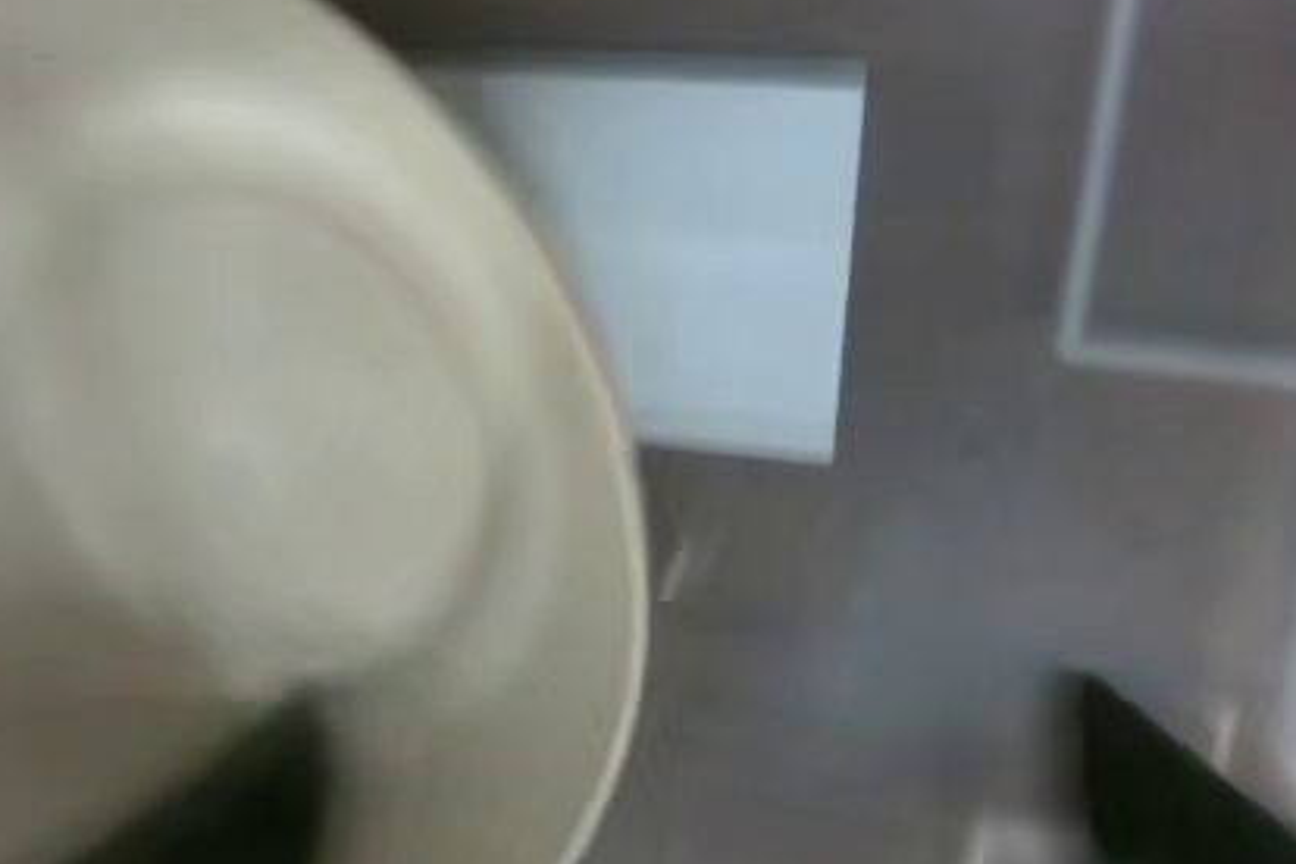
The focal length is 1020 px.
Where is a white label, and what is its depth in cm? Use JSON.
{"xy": [684, 255], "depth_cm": 20.3}
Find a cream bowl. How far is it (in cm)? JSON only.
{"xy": [151, 427], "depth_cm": 21.9}
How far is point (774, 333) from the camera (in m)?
0.203
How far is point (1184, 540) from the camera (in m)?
0.197
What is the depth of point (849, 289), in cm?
19.9
